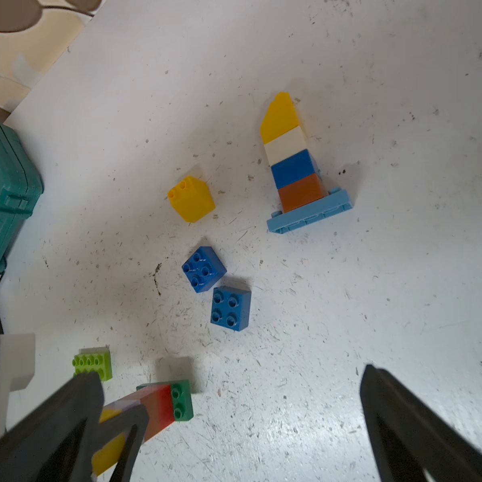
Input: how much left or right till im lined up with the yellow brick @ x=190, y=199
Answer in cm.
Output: 3.7 cm left
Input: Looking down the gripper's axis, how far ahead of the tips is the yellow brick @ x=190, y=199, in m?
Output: 0.194 m
